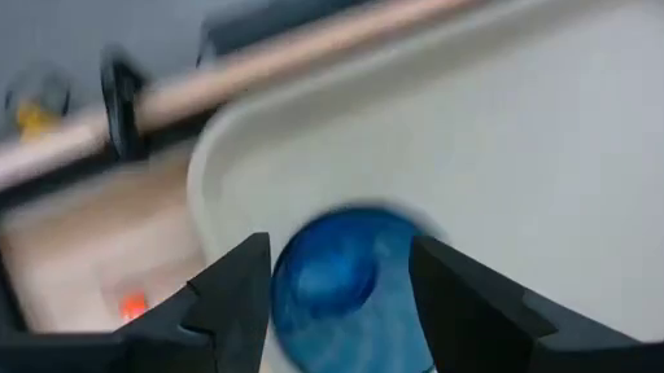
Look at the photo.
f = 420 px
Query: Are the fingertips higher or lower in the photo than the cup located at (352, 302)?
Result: Higher
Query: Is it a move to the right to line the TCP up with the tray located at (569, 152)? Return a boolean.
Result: True
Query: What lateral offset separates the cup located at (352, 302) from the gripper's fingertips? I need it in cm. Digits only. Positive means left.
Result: -1.8
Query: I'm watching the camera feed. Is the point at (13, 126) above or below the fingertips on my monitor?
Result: Above
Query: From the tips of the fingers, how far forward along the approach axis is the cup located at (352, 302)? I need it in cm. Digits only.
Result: 16.0
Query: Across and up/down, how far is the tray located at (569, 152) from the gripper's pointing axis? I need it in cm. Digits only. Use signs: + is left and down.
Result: (-19.4, 3.6)
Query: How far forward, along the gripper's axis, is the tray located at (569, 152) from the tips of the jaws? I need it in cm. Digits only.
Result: 22.5
